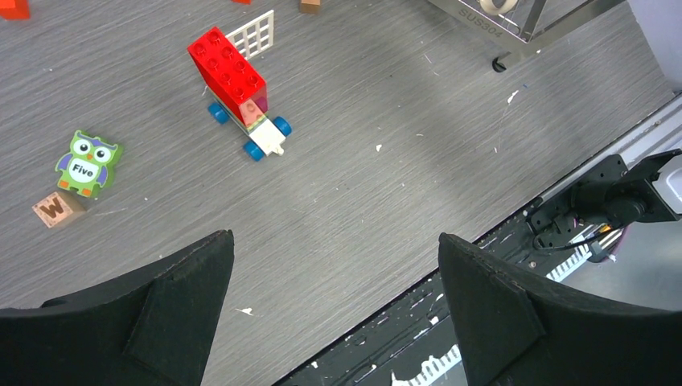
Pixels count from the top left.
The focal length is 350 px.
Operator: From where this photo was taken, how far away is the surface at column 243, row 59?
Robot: Approx. 298 millimetres.
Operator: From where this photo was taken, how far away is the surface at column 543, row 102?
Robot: Approx. 546 millimetres.
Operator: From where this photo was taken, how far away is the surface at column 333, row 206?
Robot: Approx. 474 millimetres.
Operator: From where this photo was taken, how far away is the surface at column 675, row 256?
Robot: Approx. 585 millimetres.
